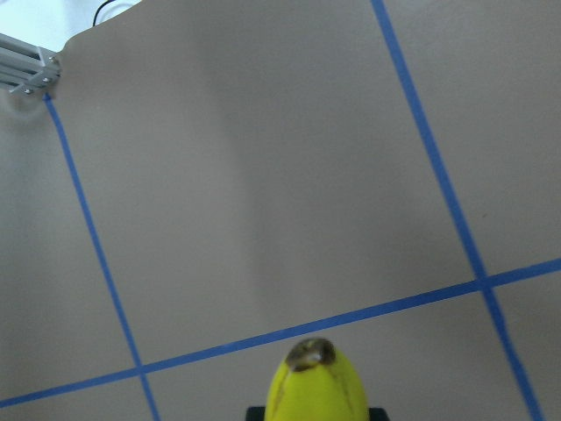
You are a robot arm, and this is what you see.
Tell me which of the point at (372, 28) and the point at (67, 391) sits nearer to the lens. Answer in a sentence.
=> Depth-wise, of the point at (372, 28) and the point at (67, 391), the nearer is the point at (372, 28).
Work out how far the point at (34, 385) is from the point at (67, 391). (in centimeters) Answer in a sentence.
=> The 3D distance between the point at (34, 385) and the point at (67, 391) comes to 6.3 centimeters.
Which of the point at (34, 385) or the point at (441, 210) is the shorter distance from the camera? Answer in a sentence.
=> For the point at (34, 385) versus the point at (441, 210), closer to the camera is the point at (441, 210).
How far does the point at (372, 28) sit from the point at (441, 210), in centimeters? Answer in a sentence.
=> From the point at (441, 210) to the point at (372, 28) it is 17.8 centimeters.
